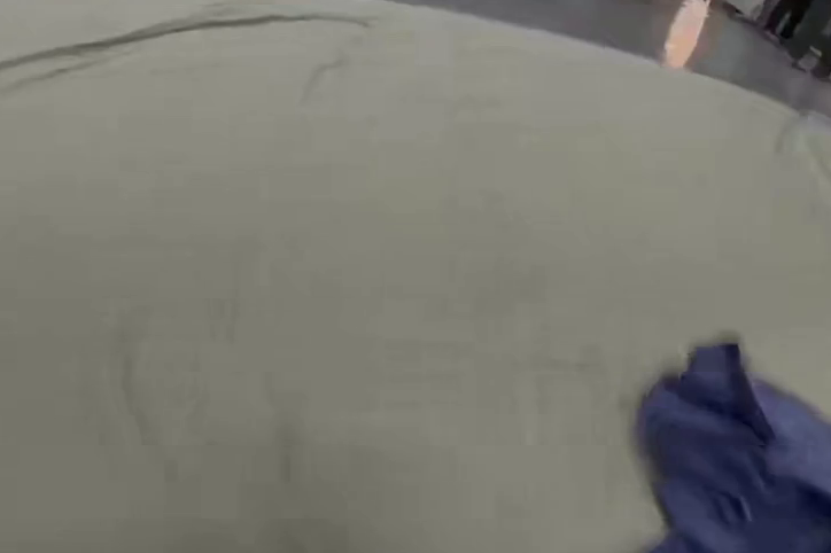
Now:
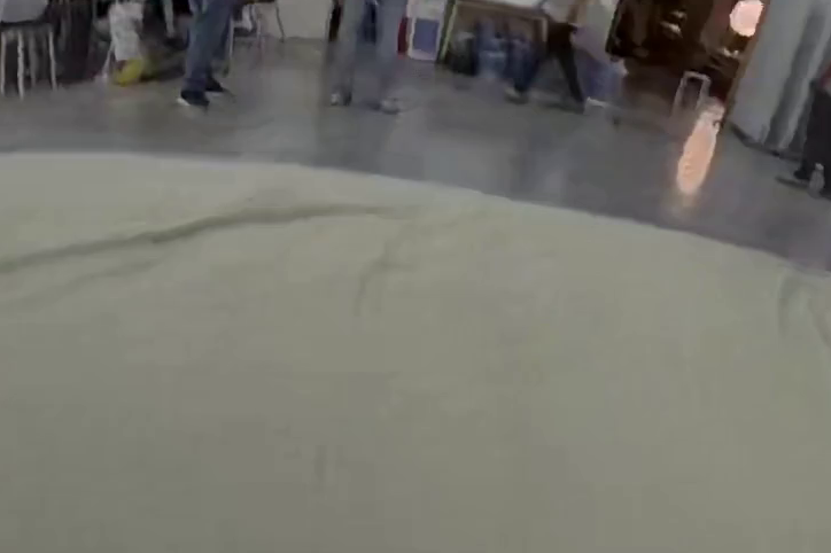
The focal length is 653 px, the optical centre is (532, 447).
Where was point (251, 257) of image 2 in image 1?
[193, 58]
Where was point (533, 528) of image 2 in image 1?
[504, 318]
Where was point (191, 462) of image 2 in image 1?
[94, 248]
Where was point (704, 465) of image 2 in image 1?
[706, 273]
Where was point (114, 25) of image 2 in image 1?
out of view
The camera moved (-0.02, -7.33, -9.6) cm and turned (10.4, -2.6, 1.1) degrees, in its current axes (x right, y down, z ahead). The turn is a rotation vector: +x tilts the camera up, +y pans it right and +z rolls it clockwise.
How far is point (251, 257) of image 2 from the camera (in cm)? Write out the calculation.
In image 1: (193, 58)
Lens distortion: too large to triangulate
Depth ≈ 77.8 cm
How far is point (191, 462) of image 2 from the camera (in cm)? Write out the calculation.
In image 1: (94, 248)
Lens distortion: too large to triangulate
Depth ≈ 49.5 cm
